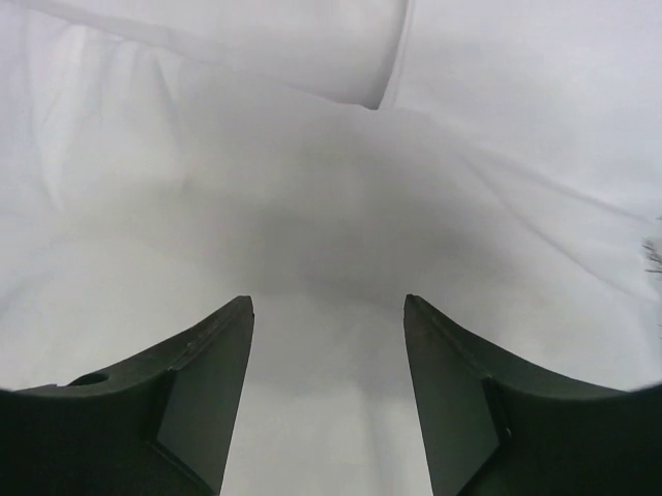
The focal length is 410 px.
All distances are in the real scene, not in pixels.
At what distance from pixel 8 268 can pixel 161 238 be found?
80 millimetres

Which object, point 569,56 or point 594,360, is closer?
point 569,56

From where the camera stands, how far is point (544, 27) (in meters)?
0.15

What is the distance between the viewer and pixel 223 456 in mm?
111

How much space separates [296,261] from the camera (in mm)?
185

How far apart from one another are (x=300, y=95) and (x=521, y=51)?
0.09 m

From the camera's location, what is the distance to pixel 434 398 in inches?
4.21

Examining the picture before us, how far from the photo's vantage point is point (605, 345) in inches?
7.31

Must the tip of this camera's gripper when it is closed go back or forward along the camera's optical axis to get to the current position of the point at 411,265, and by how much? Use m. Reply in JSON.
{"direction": "forward", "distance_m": 0.033}

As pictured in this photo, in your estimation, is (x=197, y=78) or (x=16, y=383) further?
(x=16, y=383)

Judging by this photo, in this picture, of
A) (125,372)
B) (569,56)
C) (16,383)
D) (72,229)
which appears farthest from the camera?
(16,383)

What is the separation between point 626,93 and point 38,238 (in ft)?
0.86

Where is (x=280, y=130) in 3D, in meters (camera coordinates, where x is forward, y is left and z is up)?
(0.170, 0.021, 0.051)

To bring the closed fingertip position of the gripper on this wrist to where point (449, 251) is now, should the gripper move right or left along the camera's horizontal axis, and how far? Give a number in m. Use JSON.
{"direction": "right", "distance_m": 0.053}

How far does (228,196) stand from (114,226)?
2.21 inches

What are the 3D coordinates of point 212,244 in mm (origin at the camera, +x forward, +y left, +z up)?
(185, 54, 4)

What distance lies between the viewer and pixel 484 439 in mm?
72

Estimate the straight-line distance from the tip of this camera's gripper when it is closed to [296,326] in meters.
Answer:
0.05

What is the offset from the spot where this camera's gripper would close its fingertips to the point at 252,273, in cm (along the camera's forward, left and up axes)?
(3.8, 3.5, 1.0)

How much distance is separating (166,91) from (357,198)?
0.09 meters

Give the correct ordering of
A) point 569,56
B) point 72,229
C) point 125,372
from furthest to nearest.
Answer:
point 72,229 → point 569,56 → point 125,372

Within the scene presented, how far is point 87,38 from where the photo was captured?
16.5 cm

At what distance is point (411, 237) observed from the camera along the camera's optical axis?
0.586 feet

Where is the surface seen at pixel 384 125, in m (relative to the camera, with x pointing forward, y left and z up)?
(0.167, -0.022, 0.052)

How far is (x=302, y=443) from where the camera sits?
209 millimetres

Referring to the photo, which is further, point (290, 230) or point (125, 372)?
point (290, 230)

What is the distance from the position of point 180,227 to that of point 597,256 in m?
0.18
